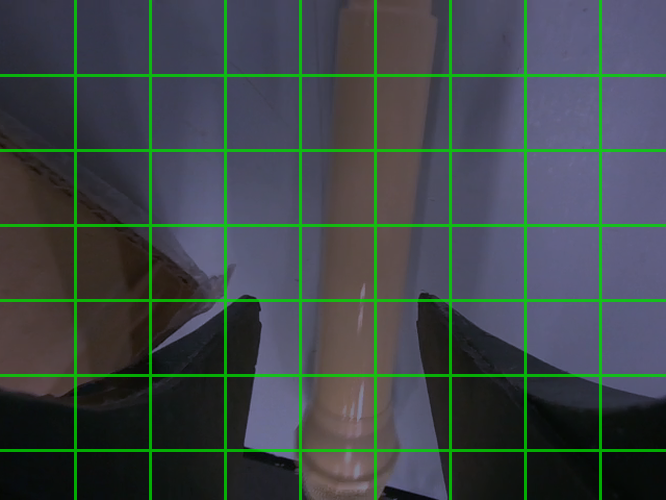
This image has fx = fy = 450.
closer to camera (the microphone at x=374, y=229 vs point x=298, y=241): the microphone at x=374, y=229
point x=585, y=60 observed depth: 5.6 inches
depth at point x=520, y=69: 5.8 inches
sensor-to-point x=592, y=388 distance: 2.9 inches
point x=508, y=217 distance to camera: 6.7 inches
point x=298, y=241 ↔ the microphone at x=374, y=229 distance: 2.4 inches
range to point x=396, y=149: 5.6 inches
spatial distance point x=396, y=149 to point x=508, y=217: 2.3 inches
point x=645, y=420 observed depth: 1.7 inches
